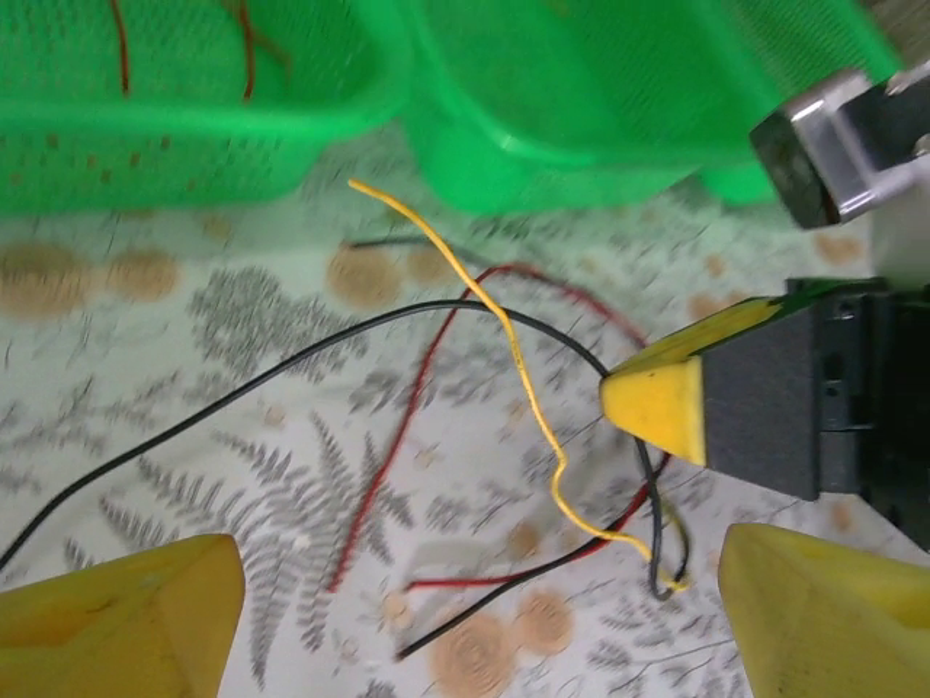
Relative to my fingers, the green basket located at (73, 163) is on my left.
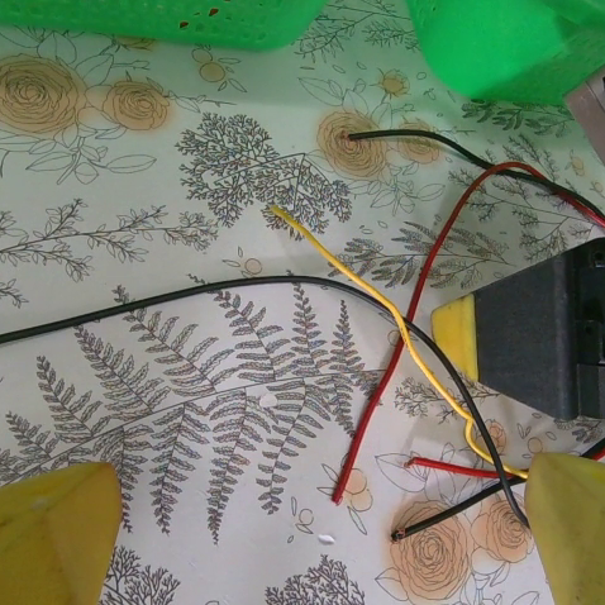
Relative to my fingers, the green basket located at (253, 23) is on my left.
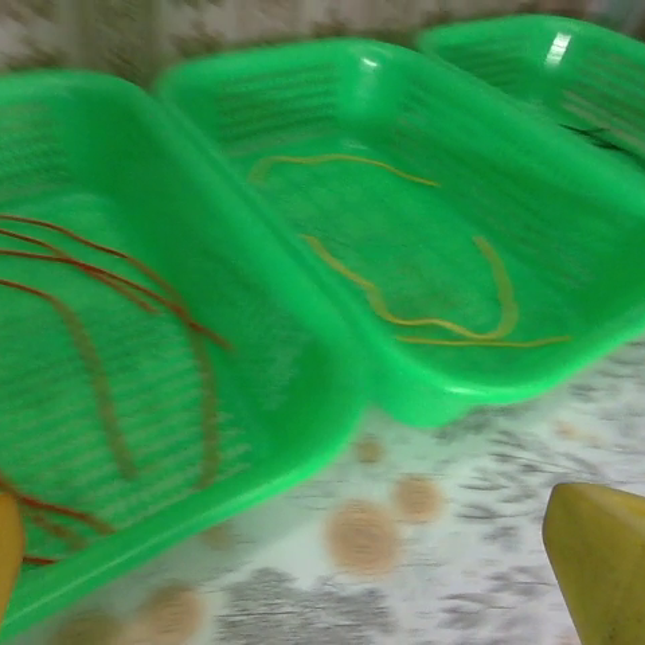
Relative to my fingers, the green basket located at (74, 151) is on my left.
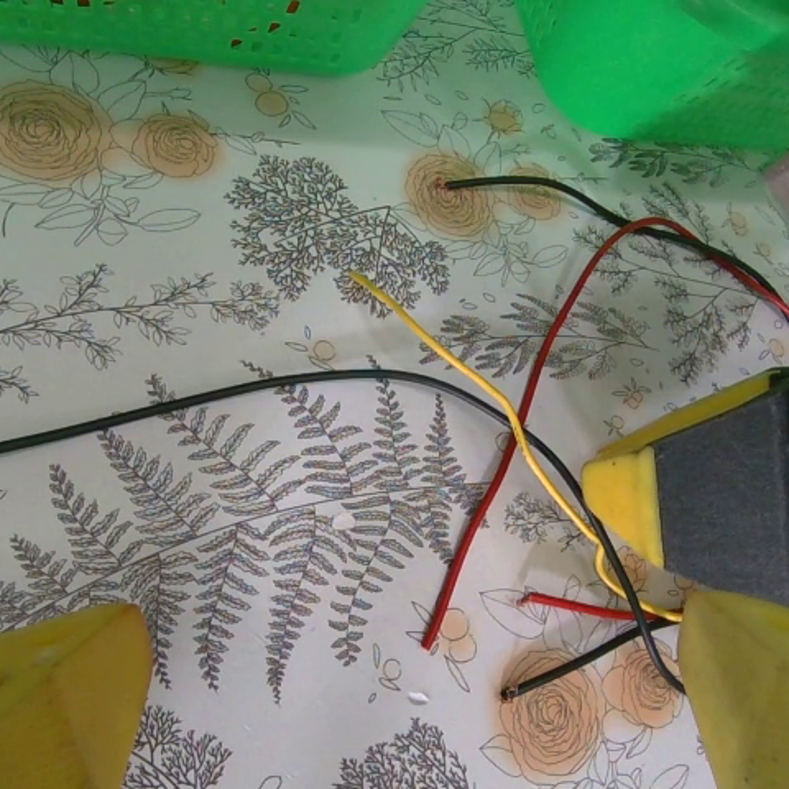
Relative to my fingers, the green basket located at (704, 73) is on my right.
